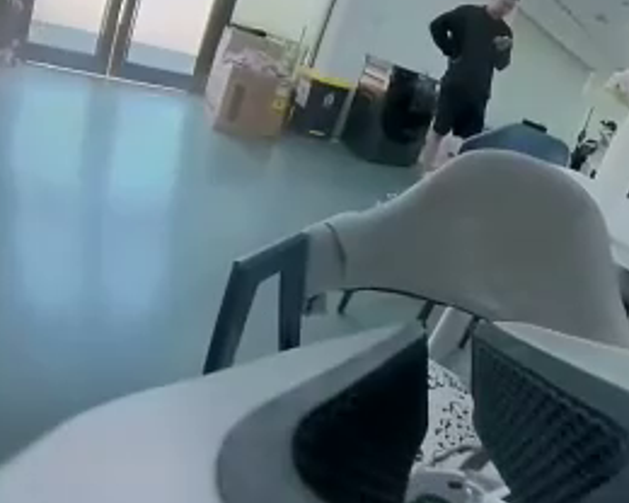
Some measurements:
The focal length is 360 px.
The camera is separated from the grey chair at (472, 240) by 50 cm.
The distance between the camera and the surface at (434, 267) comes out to 52 cm.
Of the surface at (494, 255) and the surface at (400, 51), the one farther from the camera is the surface at (400, 51).
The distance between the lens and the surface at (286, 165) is 237 cm.
